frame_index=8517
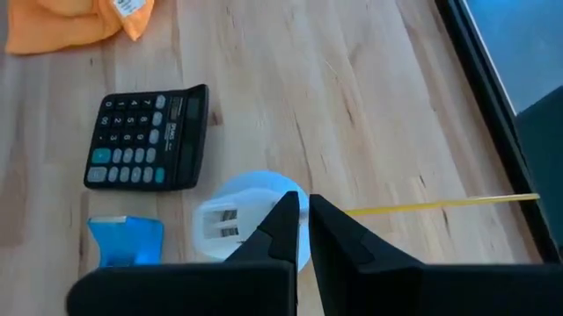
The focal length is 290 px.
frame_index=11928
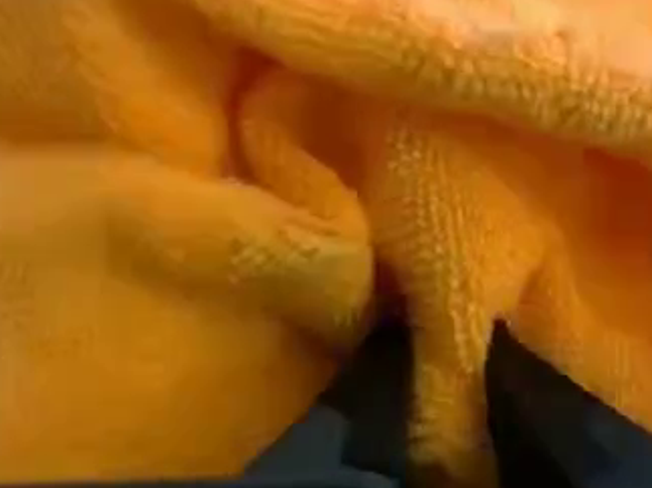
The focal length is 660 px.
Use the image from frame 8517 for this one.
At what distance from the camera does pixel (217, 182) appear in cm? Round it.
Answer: 33
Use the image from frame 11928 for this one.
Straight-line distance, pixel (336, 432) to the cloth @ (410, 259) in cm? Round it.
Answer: 4
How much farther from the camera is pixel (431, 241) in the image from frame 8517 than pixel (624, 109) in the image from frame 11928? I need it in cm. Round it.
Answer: 21
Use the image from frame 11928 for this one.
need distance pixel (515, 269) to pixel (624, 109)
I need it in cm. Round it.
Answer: 3
